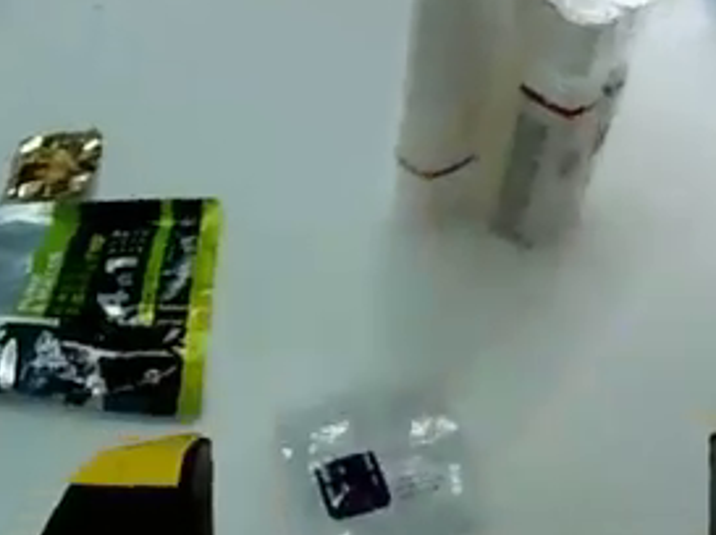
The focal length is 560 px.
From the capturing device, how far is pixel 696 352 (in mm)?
222

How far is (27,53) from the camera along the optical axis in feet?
1.25

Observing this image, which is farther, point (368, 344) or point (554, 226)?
point (554, 226)

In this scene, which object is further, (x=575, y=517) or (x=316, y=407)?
(x=316, y=407)

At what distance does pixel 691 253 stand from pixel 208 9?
0.41m

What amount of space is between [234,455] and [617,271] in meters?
0.20

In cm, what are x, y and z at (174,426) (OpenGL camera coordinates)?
(-7.1, -6.1, -19.9)

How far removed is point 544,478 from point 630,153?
227mm

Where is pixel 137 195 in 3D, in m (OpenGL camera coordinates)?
(-0.118, 0.035, -0.278)

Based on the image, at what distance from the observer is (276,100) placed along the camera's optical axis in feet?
1.11

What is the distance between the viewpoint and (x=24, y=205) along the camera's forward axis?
0.872 ft

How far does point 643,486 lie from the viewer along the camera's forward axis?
0.600ft

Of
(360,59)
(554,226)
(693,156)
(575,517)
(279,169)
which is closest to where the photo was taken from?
(575,517)

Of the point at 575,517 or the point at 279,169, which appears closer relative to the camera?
the point at 575,517

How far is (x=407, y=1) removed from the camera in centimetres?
45.0

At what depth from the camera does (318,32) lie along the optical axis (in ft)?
1.31

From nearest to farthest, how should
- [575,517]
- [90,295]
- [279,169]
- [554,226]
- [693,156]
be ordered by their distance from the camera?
1. [575,517]
2. [90,295]
3. [554,226]
4. [279,169]
5. [693,156]

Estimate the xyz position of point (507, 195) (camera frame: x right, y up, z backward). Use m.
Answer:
(0.068, 0.033, -0.247)

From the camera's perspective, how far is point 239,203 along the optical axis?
0.912ft

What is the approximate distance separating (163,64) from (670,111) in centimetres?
37.7

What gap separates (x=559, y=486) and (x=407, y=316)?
0.312ft

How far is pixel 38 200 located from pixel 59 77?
0.14 meters

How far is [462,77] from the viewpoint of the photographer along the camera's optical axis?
210mm
